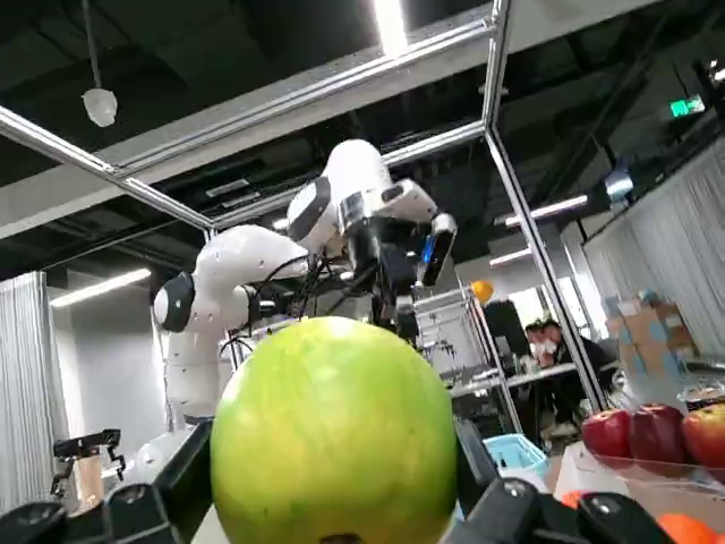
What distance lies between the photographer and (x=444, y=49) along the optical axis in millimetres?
1088

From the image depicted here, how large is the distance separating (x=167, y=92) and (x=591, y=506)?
124.43 inches

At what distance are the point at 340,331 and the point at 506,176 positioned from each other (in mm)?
1508

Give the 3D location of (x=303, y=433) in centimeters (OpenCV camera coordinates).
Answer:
(-1.5, 4.0, 10.9)

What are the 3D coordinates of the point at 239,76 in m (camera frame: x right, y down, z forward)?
(-0.778, -1.235, 2.728)

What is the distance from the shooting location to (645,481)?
1.776 ft

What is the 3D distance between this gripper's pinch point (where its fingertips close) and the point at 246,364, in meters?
0.04

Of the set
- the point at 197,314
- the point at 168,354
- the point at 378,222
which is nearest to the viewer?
the point at 378,222

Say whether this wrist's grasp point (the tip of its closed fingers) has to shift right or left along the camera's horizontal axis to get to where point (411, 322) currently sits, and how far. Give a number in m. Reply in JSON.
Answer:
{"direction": "right", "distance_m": 0.055}

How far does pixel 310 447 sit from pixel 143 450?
823 millimetres

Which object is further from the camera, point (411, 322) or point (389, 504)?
point (411, 322)

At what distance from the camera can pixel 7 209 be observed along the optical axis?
2.98m

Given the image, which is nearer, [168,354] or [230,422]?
[230,422]

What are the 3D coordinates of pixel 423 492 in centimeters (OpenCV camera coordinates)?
(1.5, 5.6, 11.2)

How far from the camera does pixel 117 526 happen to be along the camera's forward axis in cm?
8.8

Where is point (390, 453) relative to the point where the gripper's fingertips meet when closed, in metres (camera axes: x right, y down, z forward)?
(0.015, -0.009, -0.045)

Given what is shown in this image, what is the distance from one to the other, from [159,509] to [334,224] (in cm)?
46.0

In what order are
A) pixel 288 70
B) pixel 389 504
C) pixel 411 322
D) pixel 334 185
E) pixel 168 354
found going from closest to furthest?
pixel 389 504 < pixel 411 322 < pixel 334 185 < pixel 168 354 < pixel 288 70

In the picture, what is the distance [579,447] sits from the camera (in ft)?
2.16

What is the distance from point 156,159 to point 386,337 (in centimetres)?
123.2

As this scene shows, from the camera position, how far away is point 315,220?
1.810ft

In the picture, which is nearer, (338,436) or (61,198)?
(338,436)

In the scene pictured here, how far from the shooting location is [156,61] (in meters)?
2.52

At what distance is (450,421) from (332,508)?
1.74 inches

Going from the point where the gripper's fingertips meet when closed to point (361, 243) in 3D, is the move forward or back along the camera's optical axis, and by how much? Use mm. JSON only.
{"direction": "forward", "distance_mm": 323}

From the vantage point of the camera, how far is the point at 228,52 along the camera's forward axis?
8.375 feet

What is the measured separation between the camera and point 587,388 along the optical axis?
134.9 centimetres
